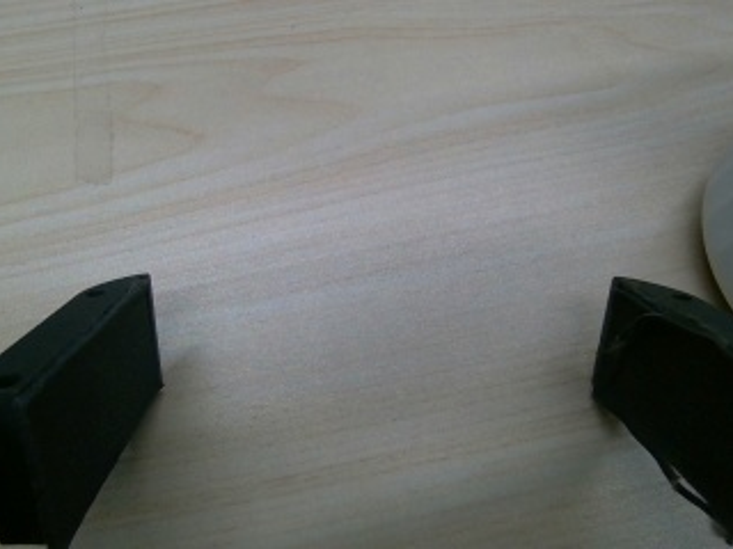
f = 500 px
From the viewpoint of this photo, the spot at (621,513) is 3.7 inches away.
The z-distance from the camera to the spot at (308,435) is 3.8 inches.
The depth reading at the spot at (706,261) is 4.7 inches.
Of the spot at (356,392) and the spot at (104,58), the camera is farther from the spot at (104,58).
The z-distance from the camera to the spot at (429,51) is 5.7 inches.
